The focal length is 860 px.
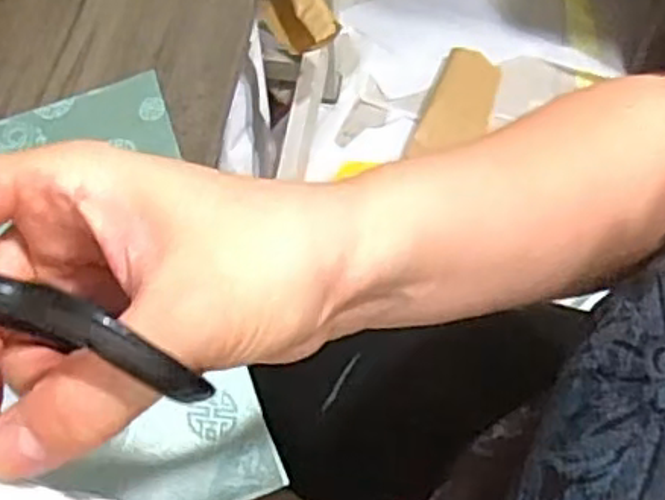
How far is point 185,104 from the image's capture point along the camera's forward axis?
0.51 m

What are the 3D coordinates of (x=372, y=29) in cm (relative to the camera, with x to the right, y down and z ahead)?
(6.5, -36.7, 140.1)

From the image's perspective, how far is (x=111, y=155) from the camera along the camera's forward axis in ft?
0.75

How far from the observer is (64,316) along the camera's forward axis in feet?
0.62

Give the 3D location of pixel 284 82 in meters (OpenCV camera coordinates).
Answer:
(-0.078, -0.269, 1.351)

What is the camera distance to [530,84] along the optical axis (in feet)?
4.46

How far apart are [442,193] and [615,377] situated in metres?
0.08

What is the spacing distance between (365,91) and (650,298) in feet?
3.62

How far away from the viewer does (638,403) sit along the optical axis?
270 millimetres

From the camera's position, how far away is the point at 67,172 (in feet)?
0.73

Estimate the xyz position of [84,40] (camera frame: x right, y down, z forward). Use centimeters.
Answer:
(-15.9, -13.4, 52.9)

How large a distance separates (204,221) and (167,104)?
0.30 m

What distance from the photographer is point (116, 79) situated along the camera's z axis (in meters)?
0.51

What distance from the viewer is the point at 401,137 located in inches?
52.70

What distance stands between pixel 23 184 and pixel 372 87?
116.2 centimetres

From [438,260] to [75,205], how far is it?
0.12 m

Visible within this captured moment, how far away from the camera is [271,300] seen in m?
0.22

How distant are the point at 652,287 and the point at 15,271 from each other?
0.636 ft
